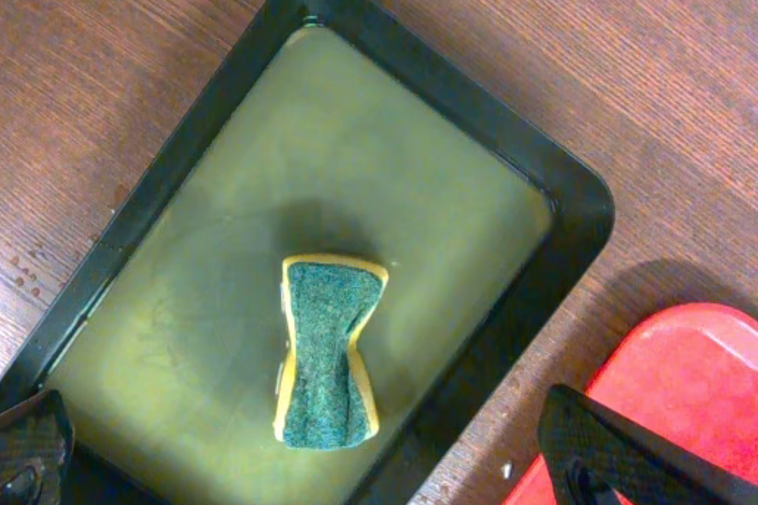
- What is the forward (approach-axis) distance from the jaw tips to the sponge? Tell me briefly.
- I'd say 11.2 centimetres.
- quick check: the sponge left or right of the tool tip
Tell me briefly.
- I'd say right.
